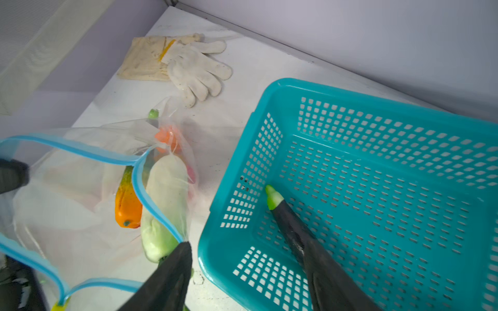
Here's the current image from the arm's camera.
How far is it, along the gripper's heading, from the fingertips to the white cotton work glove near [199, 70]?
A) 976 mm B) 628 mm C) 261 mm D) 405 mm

D

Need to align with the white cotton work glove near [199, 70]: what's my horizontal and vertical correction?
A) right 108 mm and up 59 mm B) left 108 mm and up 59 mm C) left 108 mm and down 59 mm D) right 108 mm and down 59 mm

B

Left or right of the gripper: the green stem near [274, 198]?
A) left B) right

B

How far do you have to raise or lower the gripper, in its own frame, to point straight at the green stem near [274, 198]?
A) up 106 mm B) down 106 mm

B

